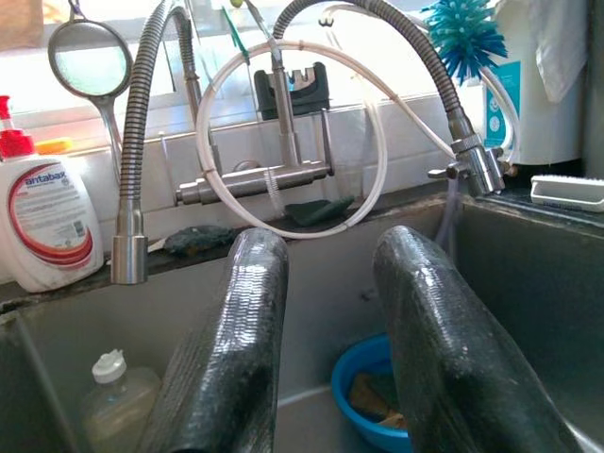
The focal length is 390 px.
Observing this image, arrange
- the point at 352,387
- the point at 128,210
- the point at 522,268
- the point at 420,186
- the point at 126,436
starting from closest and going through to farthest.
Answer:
1. the point at 128,210
2. the point at 126,436
3. the point at 522,268
4. the point at 352,387
5. the point at 420,186

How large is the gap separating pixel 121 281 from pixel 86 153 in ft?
0.79

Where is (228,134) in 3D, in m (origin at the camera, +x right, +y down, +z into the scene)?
(-0.092, -0.108, 0.451)

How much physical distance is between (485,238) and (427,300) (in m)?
0.41

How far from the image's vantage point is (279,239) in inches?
3.74

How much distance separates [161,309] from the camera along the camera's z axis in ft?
1.31

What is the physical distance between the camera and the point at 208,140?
1.323 feet

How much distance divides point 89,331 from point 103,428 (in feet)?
0.31

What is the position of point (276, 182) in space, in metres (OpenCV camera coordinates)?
(-0.032, -0.047, 0.419)

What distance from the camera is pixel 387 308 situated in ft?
0.30

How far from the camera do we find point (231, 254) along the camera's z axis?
0.09 metres

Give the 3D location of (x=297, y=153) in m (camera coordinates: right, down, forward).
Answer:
(-0.008, -0.082, 0.434)

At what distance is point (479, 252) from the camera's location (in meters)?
0.45

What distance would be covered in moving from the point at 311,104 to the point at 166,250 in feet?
0.82

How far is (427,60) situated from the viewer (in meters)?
0.32

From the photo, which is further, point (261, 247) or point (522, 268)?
point (522, 268)

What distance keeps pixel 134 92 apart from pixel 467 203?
14.91 inches

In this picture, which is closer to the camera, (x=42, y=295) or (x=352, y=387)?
(x=42, y=295)

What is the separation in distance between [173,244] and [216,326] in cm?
37.3

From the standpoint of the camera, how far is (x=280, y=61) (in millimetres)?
409

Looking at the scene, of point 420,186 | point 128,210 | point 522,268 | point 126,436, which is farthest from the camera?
point 420,186

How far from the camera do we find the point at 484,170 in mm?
312

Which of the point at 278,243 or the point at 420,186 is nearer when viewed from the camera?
the point at 278,243
